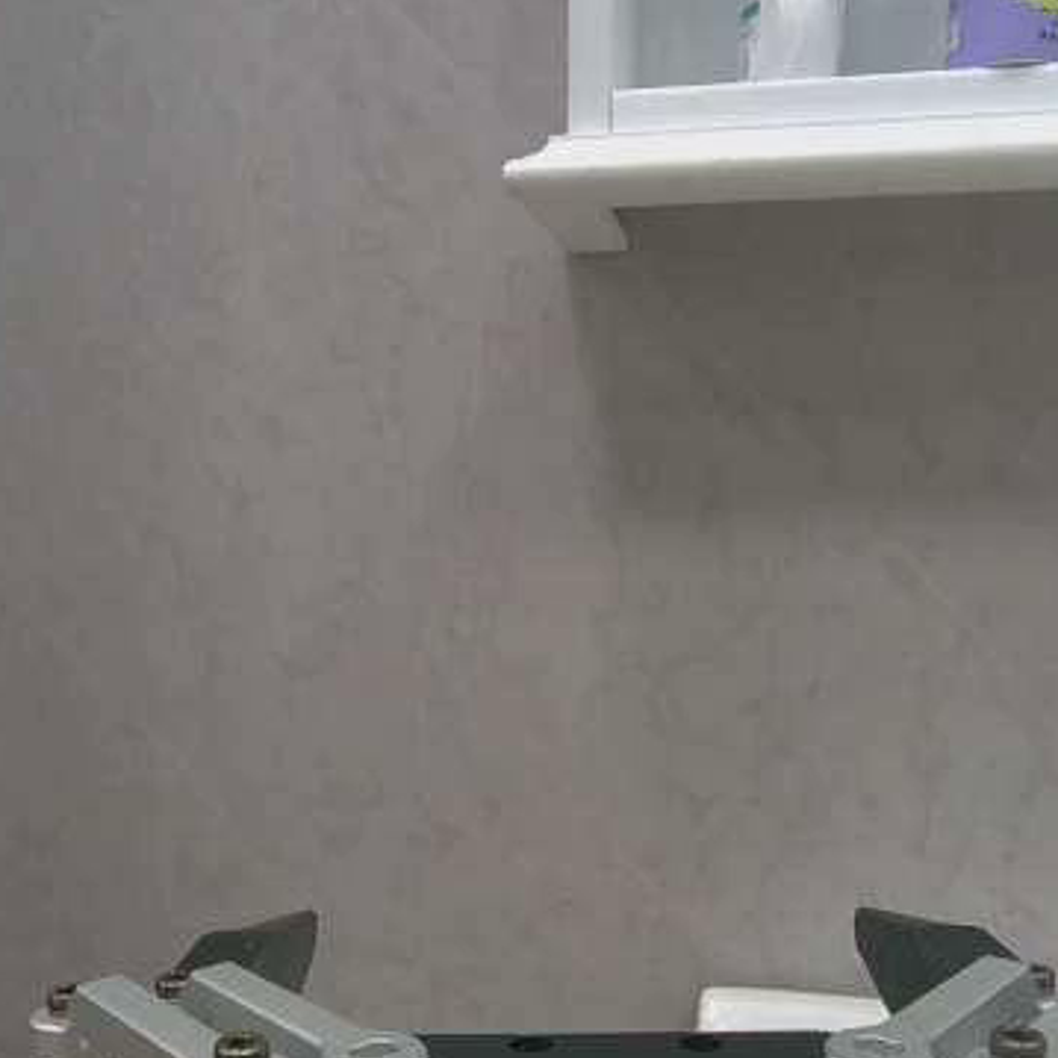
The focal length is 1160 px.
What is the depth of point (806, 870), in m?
0.575
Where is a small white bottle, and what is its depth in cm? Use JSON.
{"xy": [797, 39], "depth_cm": 50.0}
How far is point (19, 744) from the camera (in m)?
0.631
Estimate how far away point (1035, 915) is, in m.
0.556
